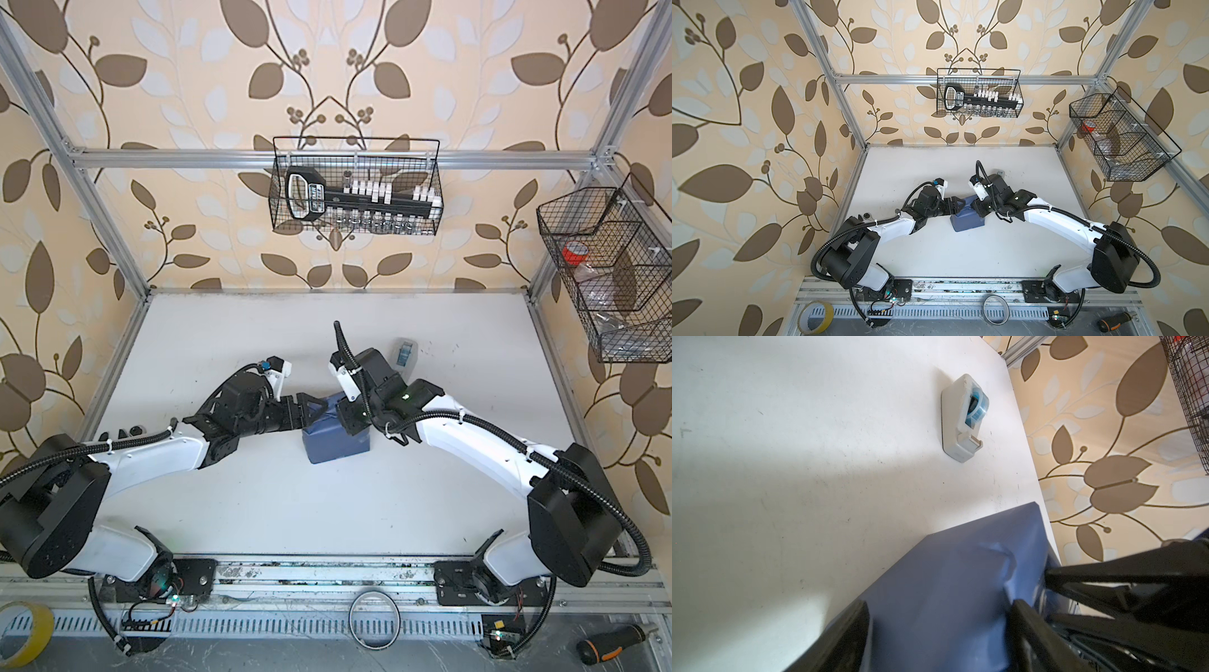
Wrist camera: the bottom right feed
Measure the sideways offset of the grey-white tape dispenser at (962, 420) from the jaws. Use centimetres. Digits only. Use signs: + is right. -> +3.3
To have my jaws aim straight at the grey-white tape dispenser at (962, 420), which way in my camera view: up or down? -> up
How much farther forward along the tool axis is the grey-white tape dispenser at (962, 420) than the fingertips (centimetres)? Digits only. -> 23.6
